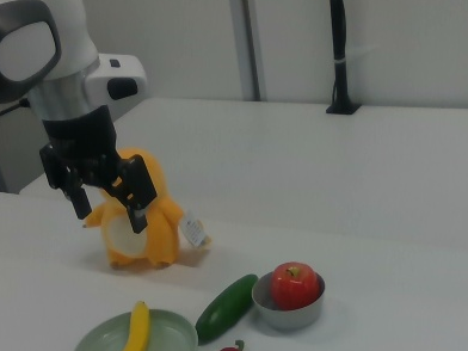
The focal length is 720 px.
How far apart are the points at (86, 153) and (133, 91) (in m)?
0.088
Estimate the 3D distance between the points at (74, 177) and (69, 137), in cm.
7.8
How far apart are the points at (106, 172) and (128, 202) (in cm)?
4.3
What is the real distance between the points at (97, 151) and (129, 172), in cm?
4.3
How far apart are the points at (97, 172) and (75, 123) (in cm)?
7.0
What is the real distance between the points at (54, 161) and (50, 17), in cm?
22.0
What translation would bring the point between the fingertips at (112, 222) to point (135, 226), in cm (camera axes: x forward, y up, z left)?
-3.9, -0.6, -3.4
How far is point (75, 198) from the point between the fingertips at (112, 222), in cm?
5.5
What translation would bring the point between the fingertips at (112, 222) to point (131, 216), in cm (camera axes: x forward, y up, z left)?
-4.7, 0.5, -3.1
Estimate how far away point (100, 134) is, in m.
0.813
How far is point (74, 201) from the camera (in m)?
0.915
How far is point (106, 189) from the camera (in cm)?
85.3
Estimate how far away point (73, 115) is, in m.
0.778
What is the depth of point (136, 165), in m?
0.829
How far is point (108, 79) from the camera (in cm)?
77.5
